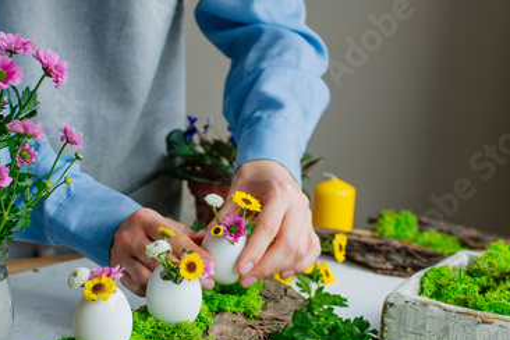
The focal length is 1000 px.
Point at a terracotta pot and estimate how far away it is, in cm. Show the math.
Position in the image: (201, 195)
Edges: (202, 223), (208, 183)
Size in the image = sqrt((208 - 202)**2 + (223 - 183)**2) = 40 px
Real size ~ 5.3 cm
Distance = focal length * real size / size in the image = 1000 * 5.3 / 40 = 132.5 cm
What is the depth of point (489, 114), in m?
1.987
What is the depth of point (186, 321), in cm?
84.1
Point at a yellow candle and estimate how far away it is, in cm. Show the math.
Position in the image: (333, 205)
Edges: (333, 176), (333, 229)
Size in the image = 229 - 176 = 53 px
Real size ~ 7.6 cm
Distance = focal length * real size / size in the image = 1000 * 7.6 / 53 = 143.4 cm
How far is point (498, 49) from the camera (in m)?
1.944
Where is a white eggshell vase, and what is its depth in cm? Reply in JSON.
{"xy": [103, 323], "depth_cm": 77.7}
